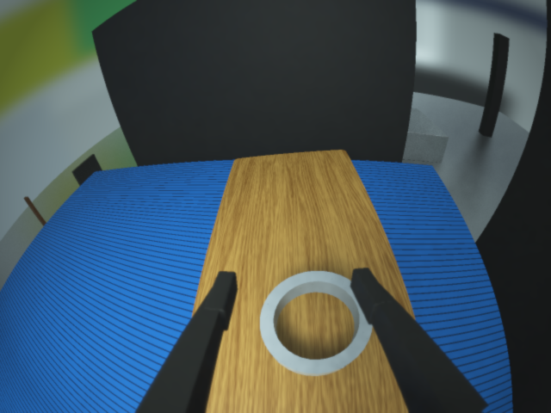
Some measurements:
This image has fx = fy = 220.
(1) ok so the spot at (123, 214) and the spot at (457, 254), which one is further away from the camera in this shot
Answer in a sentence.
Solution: Comparing how far the spot at (123, 214) and the spot at (457, 254) are from the camera, the farther is the spot at (123, 214).
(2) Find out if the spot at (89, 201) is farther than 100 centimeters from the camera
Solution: no
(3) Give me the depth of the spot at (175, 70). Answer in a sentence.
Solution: The distance between the camera and the spot at (175, 70) comes out to 50.9 centimeters.
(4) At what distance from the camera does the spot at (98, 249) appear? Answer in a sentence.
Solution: Along the camera's viewing axis, the spot at (98, 249) is 29.5 centimeters out.
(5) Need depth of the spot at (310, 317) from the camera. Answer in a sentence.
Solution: From the viewpoint of this photo, the spot at (310, 317) is 19.6 centimeters away.
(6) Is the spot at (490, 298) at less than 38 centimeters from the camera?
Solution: yes
